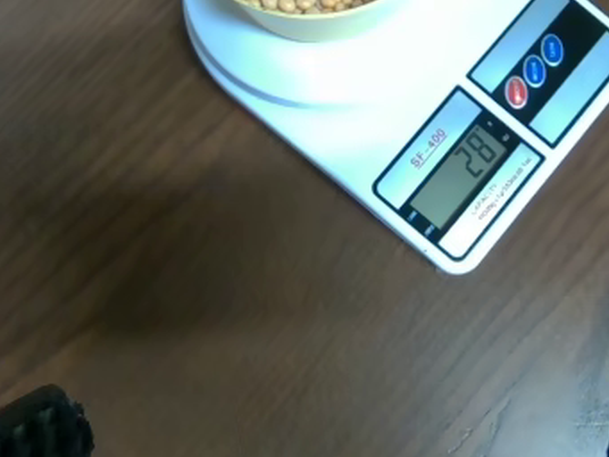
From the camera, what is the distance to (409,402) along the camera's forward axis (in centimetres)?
27.3

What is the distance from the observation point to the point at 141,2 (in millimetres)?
329

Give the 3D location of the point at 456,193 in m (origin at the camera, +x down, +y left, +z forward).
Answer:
(-0.016, -0.072, 0.270)

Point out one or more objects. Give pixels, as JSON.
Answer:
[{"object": "bowl", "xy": [311, 13]}]

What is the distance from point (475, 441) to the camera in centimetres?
26.6

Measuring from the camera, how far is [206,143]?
309mm

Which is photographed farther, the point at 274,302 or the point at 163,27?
the point at 163,27

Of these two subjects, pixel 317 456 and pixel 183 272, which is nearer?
pixel 317 456

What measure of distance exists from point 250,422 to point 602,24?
0.261 meters

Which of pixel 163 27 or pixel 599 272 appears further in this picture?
pixel 163 27

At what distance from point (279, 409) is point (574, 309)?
0.490 ft

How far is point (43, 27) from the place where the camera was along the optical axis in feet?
1.097

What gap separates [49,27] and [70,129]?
0.063 meters

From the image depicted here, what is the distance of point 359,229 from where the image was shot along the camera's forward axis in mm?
290

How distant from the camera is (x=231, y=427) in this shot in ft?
0.924

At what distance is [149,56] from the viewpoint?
0.323 m

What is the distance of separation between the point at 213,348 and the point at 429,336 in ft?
0.346

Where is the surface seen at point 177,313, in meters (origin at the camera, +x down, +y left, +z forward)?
(0.042, 0.062, 0.295)
